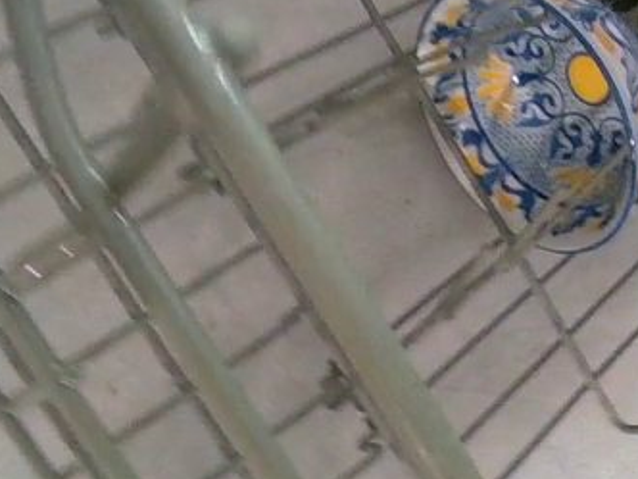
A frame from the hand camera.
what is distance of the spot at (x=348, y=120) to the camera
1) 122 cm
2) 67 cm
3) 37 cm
3
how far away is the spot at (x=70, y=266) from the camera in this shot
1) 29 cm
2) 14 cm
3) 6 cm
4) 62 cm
1
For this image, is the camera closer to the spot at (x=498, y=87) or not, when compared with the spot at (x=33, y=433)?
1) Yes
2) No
2
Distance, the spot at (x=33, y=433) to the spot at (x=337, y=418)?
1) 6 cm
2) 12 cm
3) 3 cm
2
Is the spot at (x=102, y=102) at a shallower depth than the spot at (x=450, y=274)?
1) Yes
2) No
1
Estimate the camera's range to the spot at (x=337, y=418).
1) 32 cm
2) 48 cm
1
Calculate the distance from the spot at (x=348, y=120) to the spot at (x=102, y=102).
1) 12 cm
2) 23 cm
1
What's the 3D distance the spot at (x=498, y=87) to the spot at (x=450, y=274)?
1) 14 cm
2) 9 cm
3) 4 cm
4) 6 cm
2
